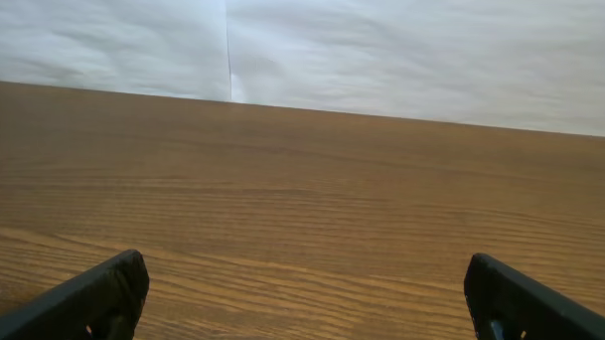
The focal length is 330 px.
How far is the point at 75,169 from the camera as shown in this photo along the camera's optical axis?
43.4 cm

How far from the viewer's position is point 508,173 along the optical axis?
1.521 feet

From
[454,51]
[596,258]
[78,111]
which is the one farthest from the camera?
[78,111]

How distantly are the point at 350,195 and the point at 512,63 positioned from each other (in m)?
0.38

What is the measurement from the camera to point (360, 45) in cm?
55.1

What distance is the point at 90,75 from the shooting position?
2.153 ft

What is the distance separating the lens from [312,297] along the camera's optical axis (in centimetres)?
28.2

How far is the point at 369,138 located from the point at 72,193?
42.2cm

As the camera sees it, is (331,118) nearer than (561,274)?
No

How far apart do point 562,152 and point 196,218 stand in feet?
1.87

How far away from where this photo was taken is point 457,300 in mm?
285

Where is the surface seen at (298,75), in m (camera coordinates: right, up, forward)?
(-0.007, 0.174, 0.596)

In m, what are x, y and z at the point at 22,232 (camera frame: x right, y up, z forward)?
(-0.292, -0.065, 0.338)

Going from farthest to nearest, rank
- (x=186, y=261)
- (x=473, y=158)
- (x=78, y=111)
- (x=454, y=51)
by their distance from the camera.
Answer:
(x=78, y=111)
(x=454, y=51)
(x=473, y=158)
(x=186, y=261)

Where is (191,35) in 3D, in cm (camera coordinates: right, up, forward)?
(-20.0, 24.2, 58.5)

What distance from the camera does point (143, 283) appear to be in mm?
98

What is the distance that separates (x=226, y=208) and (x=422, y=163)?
0.29m

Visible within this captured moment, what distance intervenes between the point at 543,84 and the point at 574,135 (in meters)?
0.12

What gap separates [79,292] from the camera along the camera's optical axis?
0.07 metres

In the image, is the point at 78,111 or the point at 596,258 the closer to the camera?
the point at 596,258

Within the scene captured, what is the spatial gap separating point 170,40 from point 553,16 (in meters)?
0.63

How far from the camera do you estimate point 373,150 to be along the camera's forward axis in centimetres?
50.4

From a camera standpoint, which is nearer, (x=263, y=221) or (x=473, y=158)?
(x=263, y=221)
